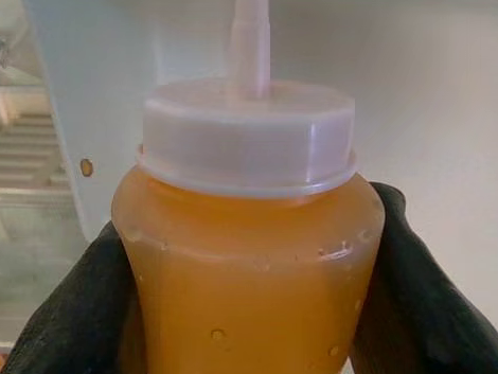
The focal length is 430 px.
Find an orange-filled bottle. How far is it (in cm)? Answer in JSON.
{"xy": [248, 219], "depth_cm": 6.0}
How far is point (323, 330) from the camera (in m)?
0.066
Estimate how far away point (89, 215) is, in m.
0.324
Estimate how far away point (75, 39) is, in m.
0.257
